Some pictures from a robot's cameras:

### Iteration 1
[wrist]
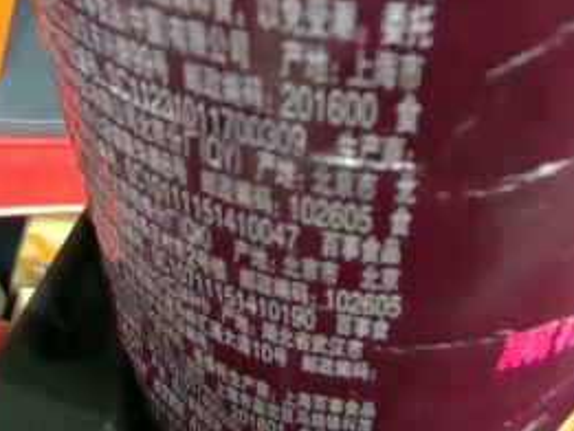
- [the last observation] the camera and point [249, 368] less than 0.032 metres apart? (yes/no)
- no

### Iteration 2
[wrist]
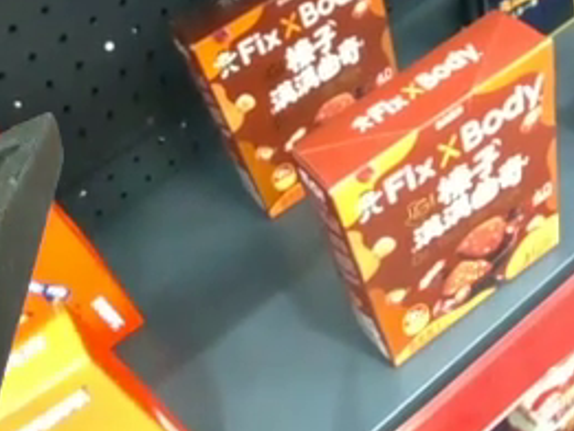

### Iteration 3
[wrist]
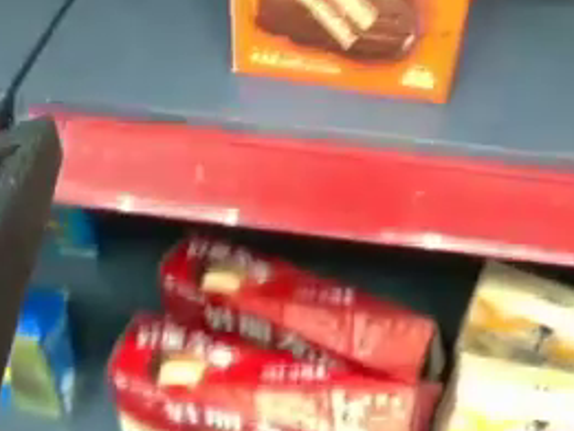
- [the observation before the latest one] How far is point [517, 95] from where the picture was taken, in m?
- 0.363 metres
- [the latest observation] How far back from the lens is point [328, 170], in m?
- 0.346 metres
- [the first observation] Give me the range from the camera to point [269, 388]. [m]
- 0.067 metres
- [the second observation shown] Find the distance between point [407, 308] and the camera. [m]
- 0.432 metres
